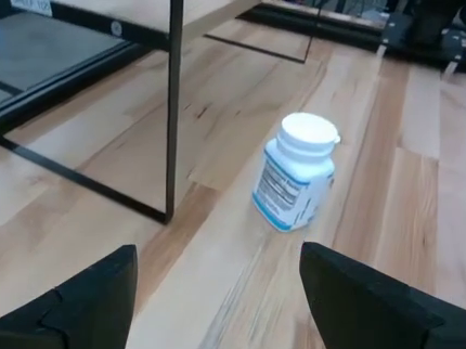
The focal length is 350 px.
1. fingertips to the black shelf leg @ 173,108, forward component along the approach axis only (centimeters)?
12.7 centimeters
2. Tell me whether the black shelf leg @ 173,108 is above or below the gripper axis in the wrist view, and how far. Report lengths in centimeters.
3.4 centimeters up
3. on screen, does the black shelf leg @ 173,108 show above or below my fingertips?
above
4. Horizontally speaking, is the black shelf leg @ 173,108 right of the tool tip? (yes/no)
no
